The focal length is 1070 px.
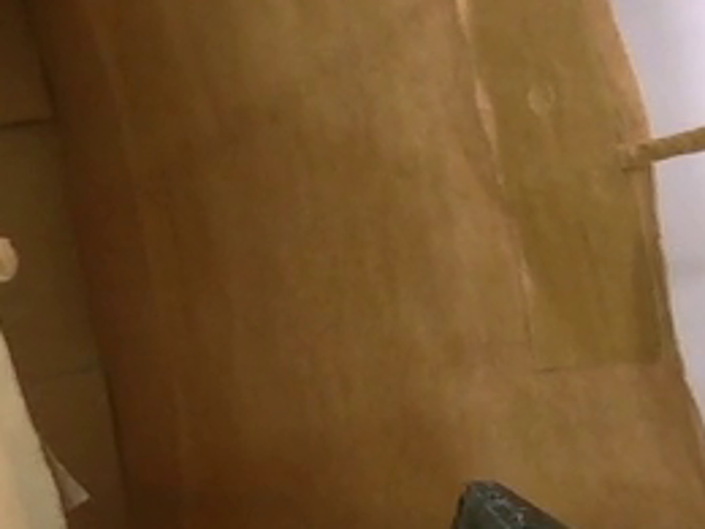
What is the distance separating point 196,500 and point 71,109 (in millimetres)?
169

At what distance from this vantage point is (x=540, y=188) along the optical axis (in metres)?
0.25

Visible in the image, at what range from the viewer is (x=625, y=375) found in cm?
23.8

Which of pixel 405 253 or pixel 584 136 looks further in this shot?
pixel 405 253

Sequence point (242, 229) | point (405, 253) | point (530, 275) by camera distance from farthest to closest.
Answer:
point (242, 229) > point (405, 253) > point (530, 275)

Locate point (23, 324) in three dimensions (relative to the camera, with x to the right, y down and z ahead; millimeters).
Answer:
(-138, 25, 435)

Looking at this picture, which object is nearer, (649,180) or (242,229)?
(649,180)

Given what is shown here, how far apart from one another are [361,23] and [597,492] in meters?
0.13

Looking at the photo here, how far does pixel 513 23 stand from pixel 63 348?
0.877 ft

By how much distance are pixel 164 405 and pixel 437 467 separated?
0.520 ft

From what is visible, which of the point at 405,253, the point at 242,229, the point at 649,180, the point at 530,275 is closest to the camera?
the point at 649,180

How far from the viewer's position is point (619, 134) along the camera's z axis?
22.8 cm

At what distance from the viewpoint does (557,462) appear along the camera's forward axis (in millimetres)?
252

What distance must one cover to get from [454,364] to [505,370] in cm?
1.7

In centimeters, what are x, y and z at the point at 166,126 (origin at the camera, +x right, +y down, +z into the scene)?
(-6.6, -4.9, 38.0)

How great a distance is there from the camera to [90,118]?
1.398 ft

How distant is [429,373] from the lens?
28.5 centimetres

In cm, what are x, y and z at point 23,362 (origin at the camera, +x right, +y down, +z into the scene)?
(-13.8, 4.1, 43.4)

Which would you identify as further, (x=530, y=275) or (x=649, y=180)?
(x=530, y=275)

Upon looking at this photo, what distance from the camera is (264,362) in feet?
1.15

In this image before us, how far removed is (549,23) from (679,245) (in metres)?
0.08

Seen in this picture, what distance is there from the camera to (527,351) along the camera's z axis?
0.26 meters

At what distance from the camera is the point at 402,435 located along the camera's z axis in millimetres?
295
